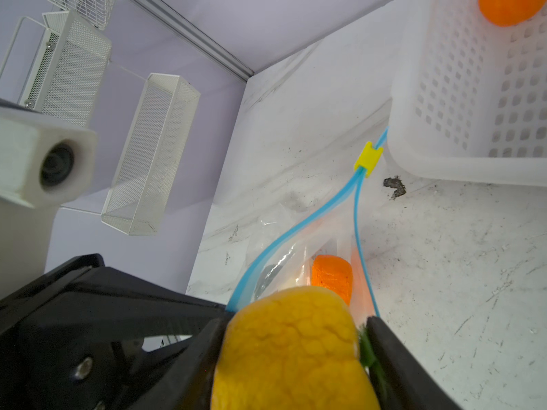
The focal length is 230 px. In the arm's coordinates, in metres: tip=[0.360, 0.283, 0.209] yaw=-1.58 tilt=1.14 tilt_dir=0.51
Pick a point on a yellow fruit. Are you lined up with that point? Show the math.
Yellow fruit: pixel (289, 363)
Where the gripper would land if it went straight down: (290, 329)
Offset right in the image ≈ 0.021 m
Offset up in the image ≈ -0.007 m
Image right, in the arm's axes = (cos(yaw), sin(yaw)) = (cos(-1.58), sin(-1.58)) = (-0.009, -1.000)
Image up, in the arm's axes = (-sin(yaw), cos(yaw)) = (1.000, -0.009)
Move = offset right * image right + offset up * image up = 0.021 * (-0.009, -1.000) + (-0.007) * (1.000, -0.009) = (-0.007, -0.021) m
Target = tip + move = (0.360, 0.283) + (-0.007, -0.021) = (0.353, 0.262) m
Distance to move = sqrt((-0.007)^2 + (-0.021)^2) = 0.022 m
Lined up (within 0.02 m)? 0.022 >= 0.02, so no
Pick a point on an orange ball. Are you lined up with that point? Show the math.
Orange ball: pixel (506, 13)
Where the gripper would land if it went straight down: (290, 329)
Offset right in the image ≈ 0.121 m
Offset up in the image ≈ 0.224 m
Image right, in the arm's axes = (cos(yaw), sin(yaw)) = (cos(-1.58), sin(-1.58)) = (-0.009, -1.000)
Image up, in the arm's axes = (-sin(yaw), cos(yaw)) = (1.000, -0.009)
Move = offset right * image right + offset up * image up = 0.121 * (-0.009, -1.000) + 0.224 * (1.000, -0.009) = (0.223, -0.123) m
Target = tip + move = (0.360, 0.283) + (0.223, -0.123) = (0.583, 0.160) m
Distance to move = sqrt(0.223^2 + (-0.123)^2) = 0.255 m
Lined up (within 0.02 m)? 0.255 >= 0.02, so no
